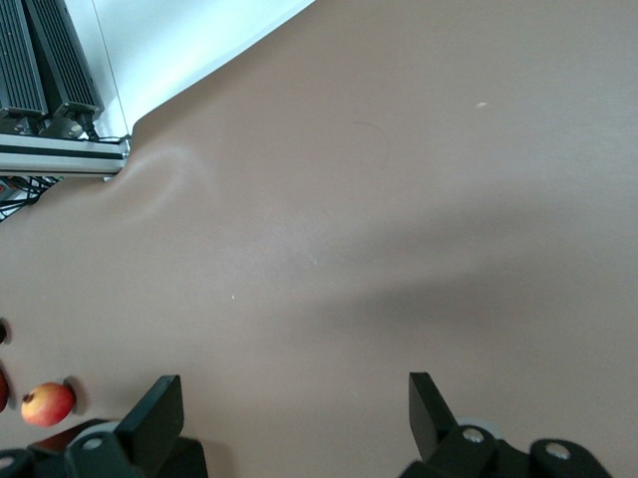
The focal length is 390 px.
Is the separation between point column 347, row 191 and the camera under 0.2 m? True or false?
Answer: False.
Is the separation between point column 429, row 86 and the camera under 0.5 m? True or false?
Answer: True.
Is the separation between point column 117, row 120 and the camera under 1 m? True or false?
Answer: True.
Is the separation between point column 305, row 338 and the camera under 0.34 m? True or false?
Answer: False.
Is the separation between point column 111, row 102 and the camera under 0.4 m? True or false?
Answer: False.
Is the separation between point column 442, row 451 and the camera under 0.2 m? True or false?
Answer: True.
